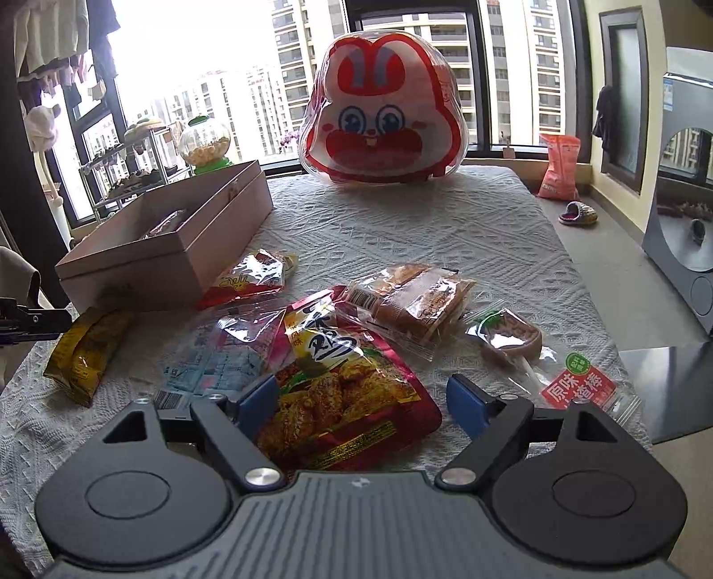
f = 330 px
In camera coordinates, the point at (529, 250) has a depth of 24.9 centimeters.
The point at (131, 486) sits 4.4 centimeters from the camera.
The estimated distance from the point at (512, 348) to the point at (194, 313) is 23.2 centimeters.
